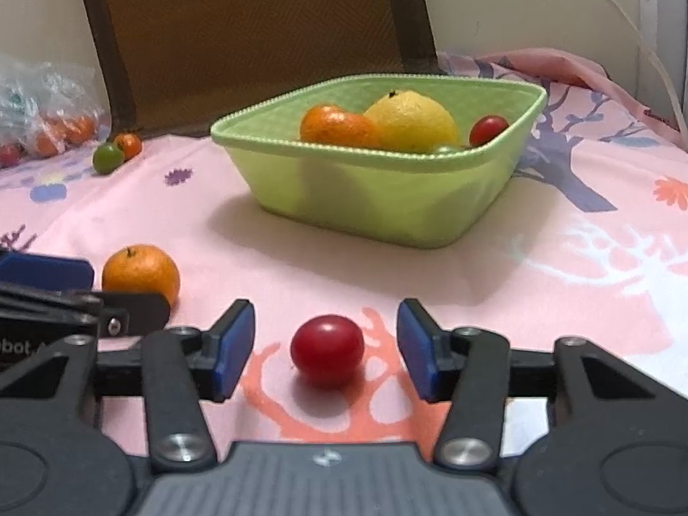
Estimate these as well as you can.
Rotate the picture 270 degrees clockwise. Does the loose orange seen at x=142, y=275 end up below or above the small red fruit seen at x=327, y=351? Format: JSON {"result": "below"}
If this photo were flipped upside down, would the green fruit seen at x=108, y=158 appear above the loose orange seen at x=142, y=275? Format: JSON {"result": "no"}
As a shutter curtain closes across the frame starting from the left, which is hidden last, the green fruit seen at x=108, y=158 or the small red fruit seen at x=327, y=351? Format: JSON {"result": "the small red fruit"}
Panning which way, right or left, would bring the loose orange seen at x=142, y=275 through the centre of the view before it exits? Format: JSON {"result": "left"}
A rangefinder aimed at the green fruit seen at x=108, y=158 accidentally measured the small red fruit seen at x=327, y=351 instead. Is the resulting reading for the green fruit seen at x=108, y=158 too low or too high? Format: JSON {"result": "too low"}
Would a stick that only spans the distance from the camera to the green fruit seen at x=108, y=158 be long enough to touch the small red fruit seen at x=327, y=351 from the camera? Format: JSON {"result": "yes"}
